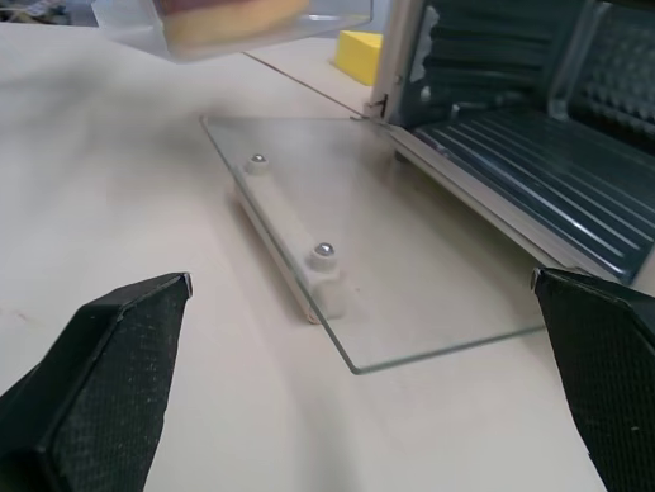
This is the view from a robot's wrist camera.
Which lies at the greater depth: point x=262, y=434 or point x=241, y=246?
point x=241, y=246
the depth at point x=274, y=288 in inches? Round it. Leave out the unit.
10
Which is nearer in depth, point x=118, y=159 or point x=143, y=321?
point x=143, y=321
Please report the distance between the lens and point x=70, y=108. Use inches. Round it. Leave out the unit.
17
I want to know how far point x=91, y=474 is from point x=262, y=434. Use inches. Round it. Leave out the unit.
5
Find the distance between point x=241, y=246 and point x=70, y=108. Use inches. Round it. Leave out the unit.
10
